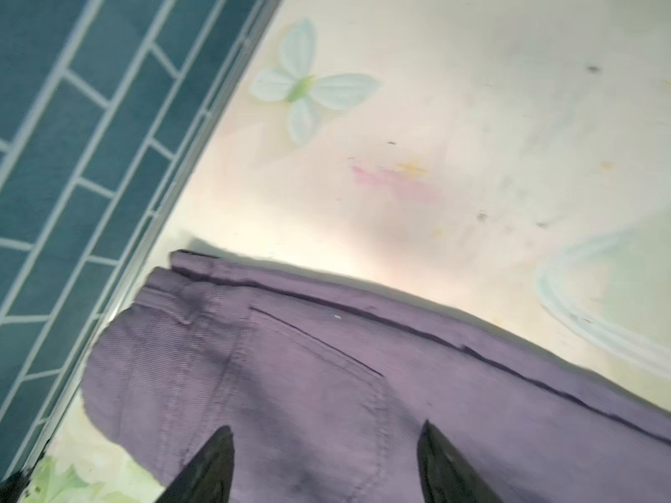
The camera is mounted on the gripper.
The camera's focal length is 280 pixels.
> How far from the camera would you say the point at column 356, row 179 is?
Close to 246 mm.
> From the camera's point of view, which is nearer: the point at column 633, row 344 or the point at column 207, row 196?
The point at column 633, row 344, I think.
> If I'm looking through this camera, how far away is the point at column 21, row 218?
It's 209 mm away.
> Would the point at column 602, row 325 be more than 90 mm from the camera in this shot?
yes
